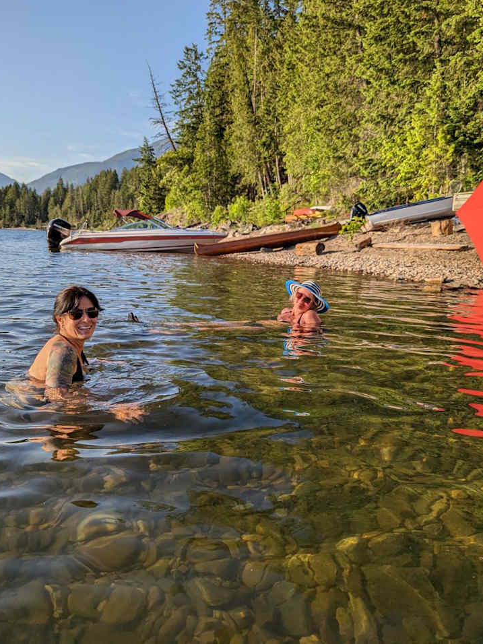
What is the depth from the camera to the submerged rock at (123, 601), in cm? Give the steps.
Edges: (103, 604), (146, 604)
Actual span parallel to the image plane ≈ 17.8 cm
Apparent span = 146 − 103 = 43 px
Focal length ≈ 480 px
Distance from the camera = focal length × actual span / apparent span = 480 × 17.8 / 43 = 198.7 cm
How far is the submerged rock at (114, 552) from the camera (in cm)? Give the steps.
Edges: (79, 557), (142, 545)
Actual span parallel to the image plane ≈ 31.0 cm
Apparent span = √((142 − 79)² + (557 − 545)²) = 64 px
Distance from the camera = focal length × actual span / apparent span = 480 × 31.0 / 64 = 232.5 cm
